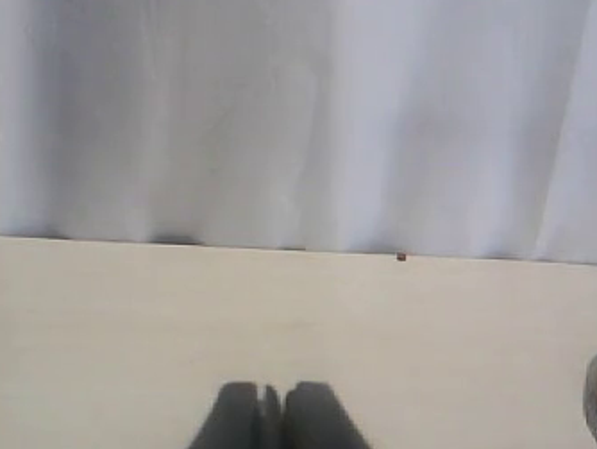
| camera depth of the pale desk near (79, 335) | 0.57 m. |
| point-to-point distance the pale desk near (79, 335)–the surface at (29, 254) | 0.14 m. |
| camera-to-surface at (397, 111) distance | 0.66 m. |
| range the surface at (202, 186) to the surface at (429, 140) | 0.18 m. |
